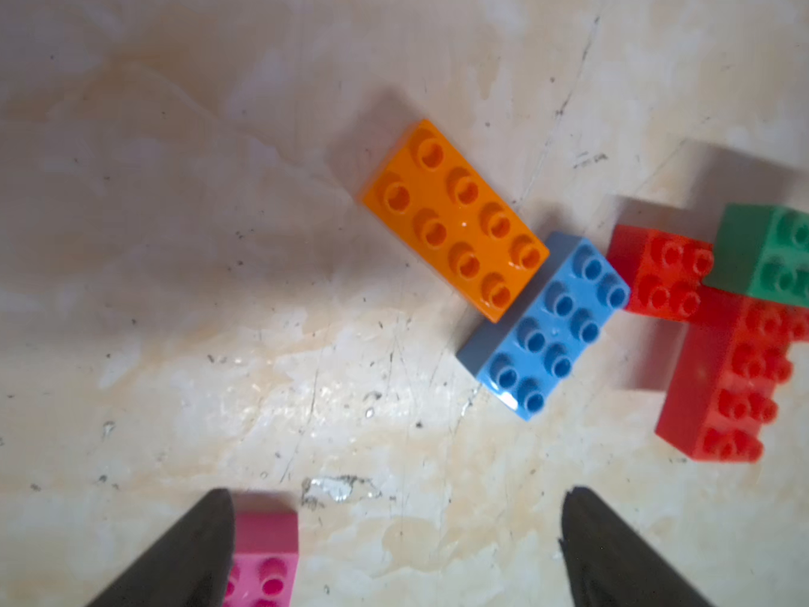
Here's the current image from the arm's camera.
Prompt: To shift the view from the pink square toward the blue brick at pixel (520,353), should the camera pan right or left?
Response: Right

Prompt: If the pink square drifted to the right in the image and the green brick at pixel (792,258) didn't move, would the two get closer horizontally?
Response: Yes

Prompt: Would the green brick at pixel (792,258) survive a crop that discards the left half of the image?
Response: Yes

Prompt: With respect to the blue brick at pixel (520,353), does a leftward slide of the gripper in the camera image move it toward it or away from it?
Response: Away from it

